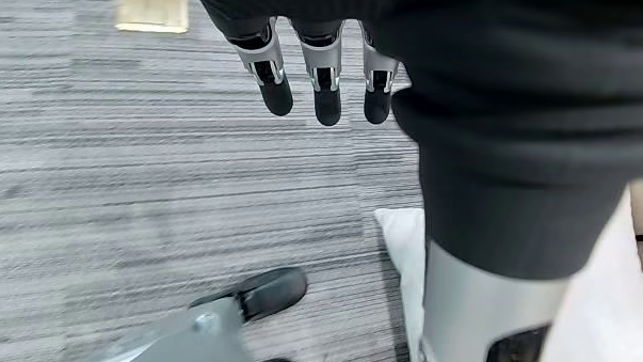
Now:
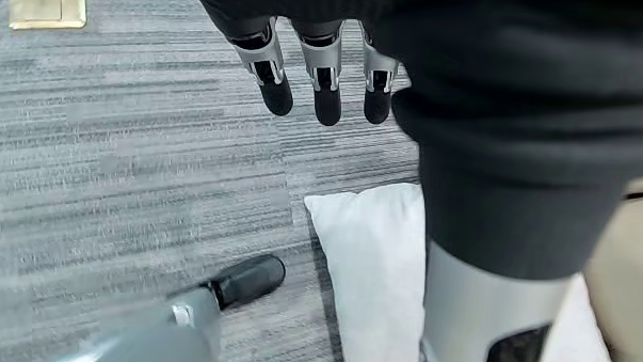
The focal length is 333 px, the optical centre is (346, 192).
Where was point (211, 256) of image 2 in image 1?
[291, 261]
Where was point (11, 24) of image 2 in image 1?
[118, 24]
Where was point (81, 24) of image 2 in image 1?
[182, 30]
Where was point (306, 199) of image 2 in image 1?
[375, 211]
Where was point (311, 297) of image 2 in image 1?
[380, 306]
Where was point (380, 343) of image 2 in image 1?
hidden
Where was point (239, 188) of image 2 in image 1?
[318, 197]
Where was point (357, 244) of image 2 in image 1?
hidden
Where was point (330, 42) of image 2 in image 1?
on the gripper
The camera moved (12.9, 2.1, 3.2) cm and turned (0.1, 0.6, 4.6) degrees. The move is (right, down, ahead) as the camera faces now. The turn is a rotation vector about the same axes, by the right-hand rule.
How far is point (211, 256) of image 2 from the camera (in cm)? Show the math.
Same point in image 1: (291, 261)
Lens distortion: small
Without the rotation = (291, 261) rotated by (-0.1, -0.6, -4.6) degrees = (293, 266)
Disparity in x = 293 - 211 = 82 px
Pixels from centre = 293 - 346 = -53 px
Depth = (focal length · move right - pixels from centre · move ahead) / disparity = (333 · 12.9 - (-53) · 3.2) / 82 = (4295.7 - (-169.6)) / 82 = 4465.3 / 82 = 54.5 cm
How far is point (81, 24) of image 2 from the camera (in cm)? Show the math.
Same point in image 1: (182, 30)
Lens distortion: small
Without the rotation = (182, 30) rotated by (-0.1, -0.6, -4.6) degrees = (165, 44)
Disparity in x = 165 - 81 = 84 px
Pixels from centre = 165 - 346 = -181 px
Depth = (focal length · move right - pixels from centre · move ahead) / disparity = (333 · 12.9 - (-181) · 3.2) / 84 = (4295.7 - (-579.2)) / 84 = 4874.9 / 84 = 58.0 cm
